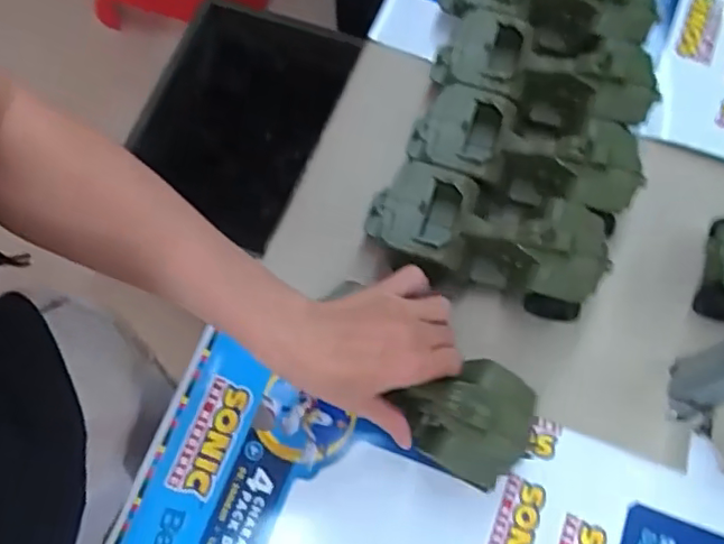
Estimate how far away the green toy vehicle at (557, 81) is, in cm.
56.6
